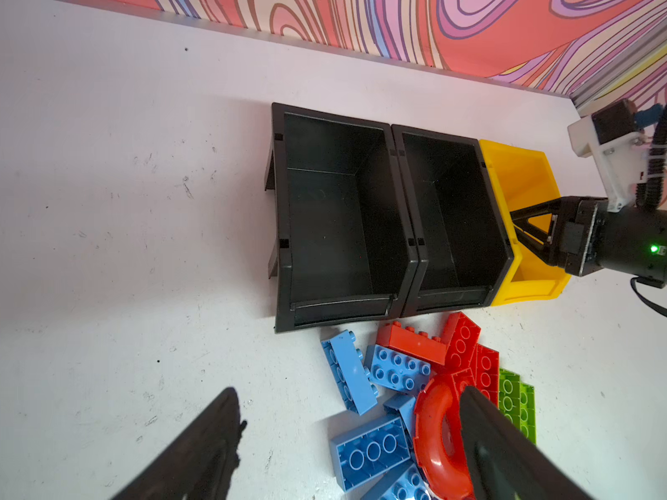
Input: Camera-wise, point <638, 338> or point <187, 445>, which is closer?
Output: Point <187, 445>
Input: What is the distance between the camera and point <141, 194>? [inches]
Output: Approximately 10.5in
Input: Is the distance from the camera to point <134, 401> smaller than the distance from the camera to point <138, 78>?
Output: Yes
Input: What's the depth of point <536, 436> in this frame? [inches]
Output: Approximately 12.3in
